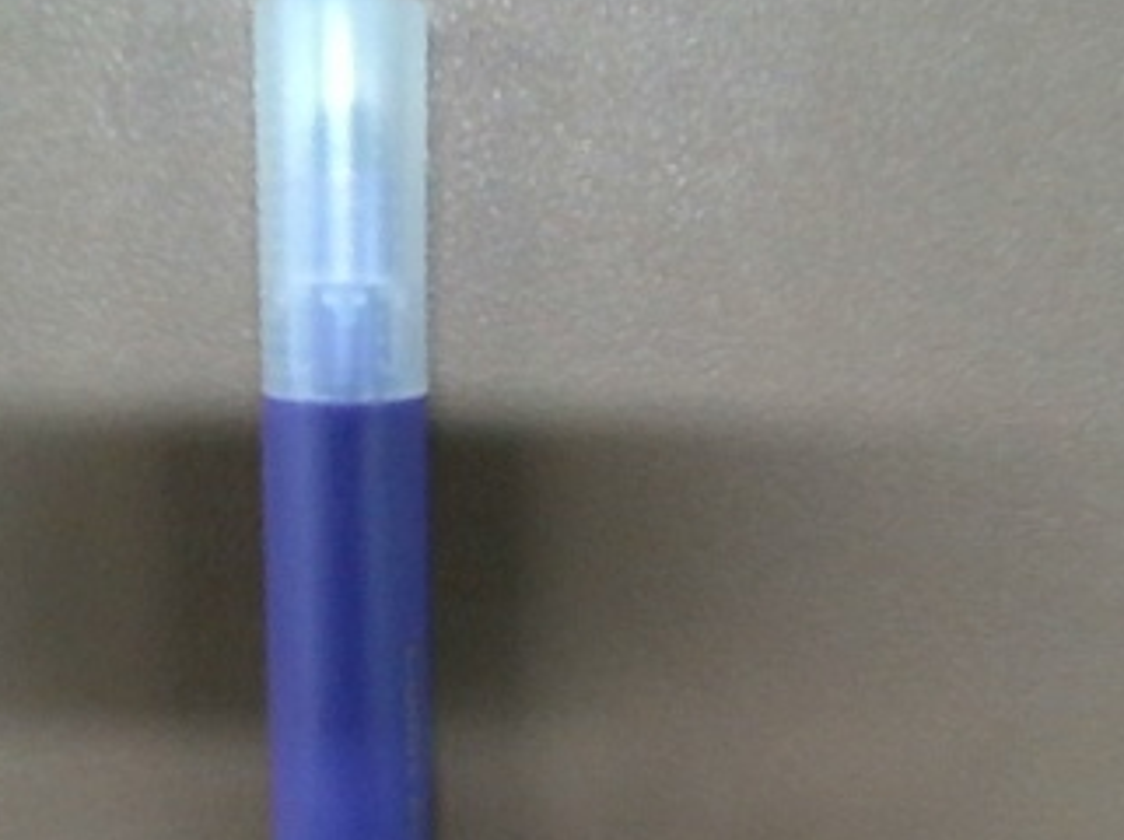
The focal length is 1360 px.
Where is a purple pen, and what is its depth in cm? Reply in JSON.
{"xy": [334, 47], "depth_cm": 11.8}
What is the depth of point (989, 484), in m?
0.137
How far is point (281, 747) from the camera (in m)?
0.132
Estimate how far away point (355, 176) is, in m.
0.119
